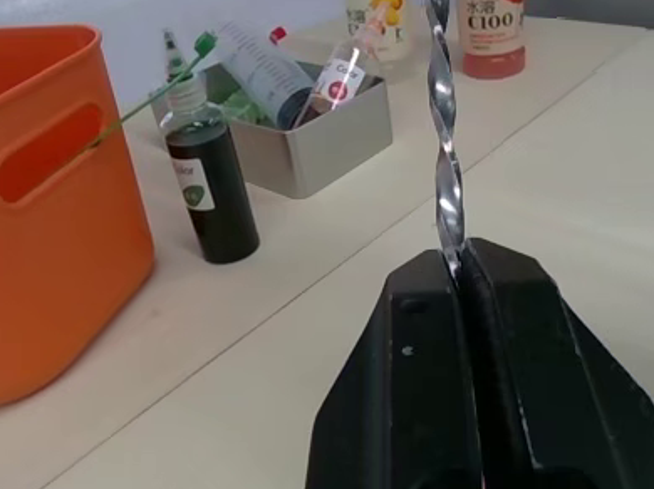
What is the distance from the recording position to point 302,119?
0.492m

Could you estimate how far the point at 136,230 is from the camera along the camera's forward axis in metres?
0.405

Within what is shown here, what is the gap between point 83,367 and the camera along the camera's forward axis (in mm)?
378

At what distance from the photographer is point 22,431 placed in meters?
0.347

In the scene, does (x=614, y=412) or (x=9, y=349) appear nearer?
(x=614, y=412)

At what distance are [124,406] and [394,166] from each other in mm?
256

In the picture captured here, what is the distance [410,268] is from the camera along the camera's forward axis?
8.4cm

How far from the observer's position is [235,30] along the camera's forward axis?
1.786 feet

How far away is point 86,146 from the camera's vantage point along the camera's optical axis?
37.0cm

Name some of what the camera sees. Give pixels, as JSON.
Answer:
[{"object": "long spoon", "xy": [441, 56]}]

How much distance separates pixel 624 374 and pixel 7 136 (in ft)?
1.018

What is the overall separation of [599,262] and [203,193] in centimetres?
23.3

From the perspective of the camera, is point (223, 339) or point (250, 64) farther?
point (250, 64)

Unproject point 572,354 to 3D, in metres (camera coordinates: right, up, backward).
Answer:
(0.025, -0.011, -0.065)

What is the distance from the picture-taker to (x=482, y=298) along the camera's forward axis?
75mm

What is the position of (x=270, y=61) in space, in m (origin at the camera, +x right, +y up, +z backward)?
(-0.045, 0.149, -0.535)

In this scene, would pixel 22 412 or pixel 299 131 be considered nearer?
pixel 22 412
